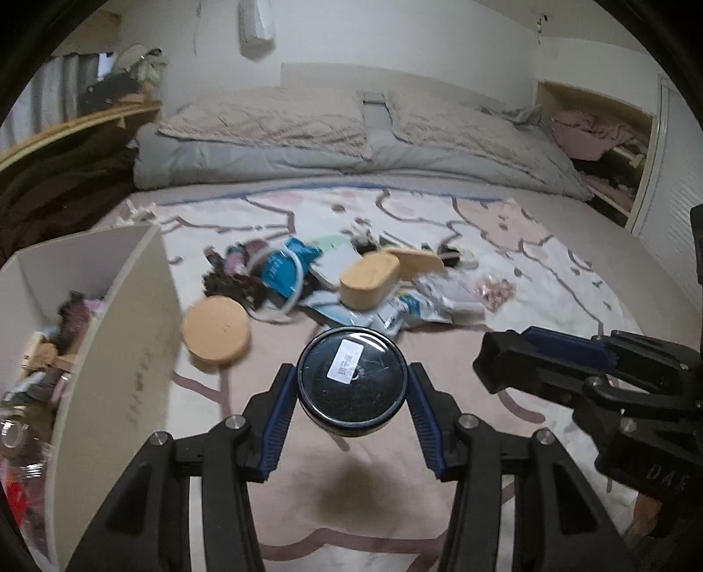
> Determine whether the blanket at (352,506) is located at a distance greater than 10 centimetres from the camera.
yep
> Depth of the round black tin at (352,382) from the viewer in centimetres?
10.7 centimetres
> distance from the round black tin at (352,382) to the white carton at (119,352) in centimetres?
14.3 centimetres
